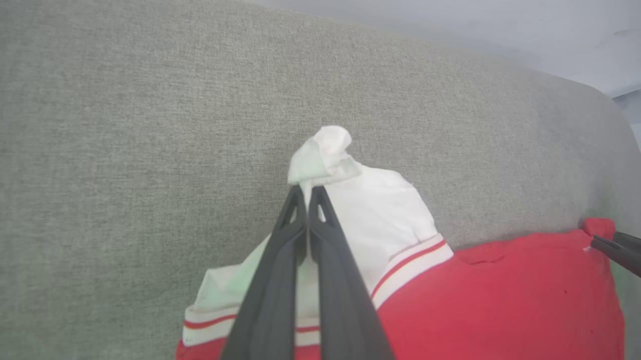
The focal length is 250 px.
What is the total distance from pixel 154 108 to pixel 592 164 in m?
0.490

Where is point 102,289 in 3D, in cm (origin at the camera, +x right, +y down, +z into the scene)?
(-10.8, 5.9, 11.7)

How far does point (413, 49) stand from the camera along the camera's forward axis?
0.813 ft

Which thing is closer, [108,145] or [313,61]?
[108,145]

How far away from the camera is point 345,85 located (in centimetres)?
20.1

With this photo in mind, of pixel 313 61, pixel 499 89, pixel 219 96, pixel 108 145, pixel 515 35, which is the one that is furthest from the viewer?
pixel 515 35

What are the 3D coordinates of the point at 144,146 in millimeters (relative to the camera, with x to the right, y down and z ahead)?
(-101, -14, 140)

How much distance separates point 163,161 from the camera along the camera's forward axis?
0.462 feet

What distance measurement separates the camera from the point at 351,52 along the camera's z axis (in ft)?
0.711

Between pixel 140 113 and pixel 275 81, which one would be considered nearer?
pixel 140 113

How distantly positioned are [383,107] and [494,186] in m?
0.130

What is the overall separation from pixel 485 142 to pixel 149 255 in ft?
0.936

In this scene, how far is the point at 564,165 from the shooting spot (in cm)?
27.9

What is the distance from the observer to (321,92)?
0.192m

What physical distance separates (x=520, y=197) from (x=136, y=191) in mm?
314

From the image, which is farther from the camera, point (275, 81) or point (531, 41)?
point (531, 41)

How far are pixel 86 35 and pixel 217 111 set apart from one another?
0.313ft

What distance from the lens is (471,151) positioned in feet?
0.747

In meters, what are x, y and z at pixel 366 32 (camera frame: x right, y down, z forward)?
(0.045, -0.132, 0.232)

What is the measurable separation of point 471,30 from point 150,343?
594 mm

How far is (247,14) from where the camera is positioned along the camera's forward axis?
0.641 feet

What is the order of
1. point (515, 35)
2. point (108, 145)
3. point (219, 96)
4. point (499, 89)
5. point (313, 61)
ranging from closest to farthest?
point (108, 145) < point (219, 96) < point (313, 61) < point (499, 89) < point (515, 35)

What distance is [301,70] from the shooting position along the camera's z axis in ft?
0.630
